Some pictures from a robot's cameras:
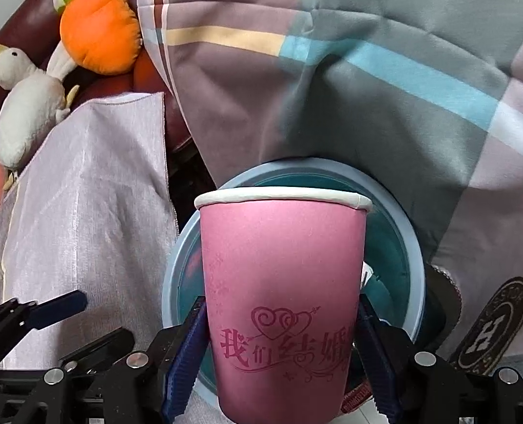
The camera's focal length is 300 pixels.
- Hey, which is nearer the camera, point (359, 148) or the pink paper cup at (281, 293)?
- The pink paper cup at (281, 293)
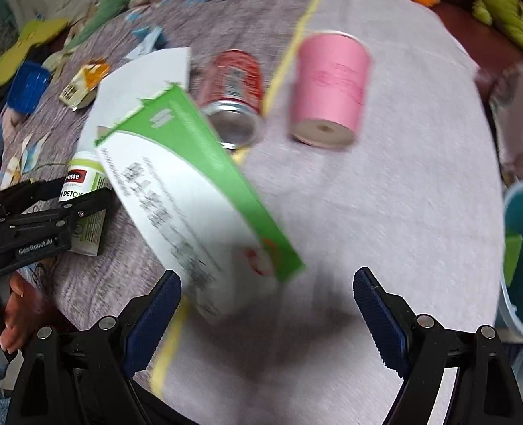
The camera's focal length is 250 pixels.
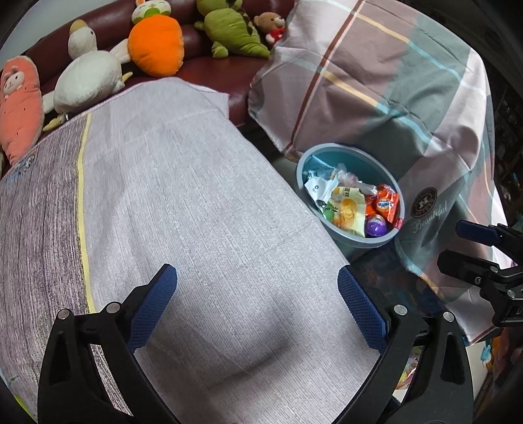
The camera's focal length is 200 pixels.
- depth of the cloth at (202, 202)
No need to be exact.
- 21 cm
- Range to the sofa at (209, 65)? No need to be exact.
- 62 cm
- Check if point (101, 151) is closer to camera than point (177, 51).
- Yes
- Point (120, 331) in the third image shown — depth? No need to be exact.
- 5 cm
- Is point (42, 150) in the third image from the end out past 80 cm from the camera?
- No
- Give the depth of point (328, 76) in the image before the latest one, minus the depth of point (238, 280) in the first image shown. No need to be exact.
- 6 cm
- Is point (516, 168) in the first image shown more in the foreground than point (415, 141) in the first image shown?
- Yes
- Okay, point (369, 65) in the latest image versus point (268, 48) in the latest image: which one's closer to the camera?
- Point (369, 65) in the latest image
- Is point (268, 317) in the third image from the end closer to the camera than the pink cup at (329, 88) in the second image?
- Yes
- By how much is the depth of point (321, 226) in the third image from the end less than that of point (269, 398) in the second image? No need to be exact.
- 5 cm
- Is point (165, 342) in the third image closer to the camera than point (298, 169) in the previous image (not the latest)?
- Yes
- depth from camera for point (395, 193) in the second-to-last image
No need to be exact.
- 17 cm
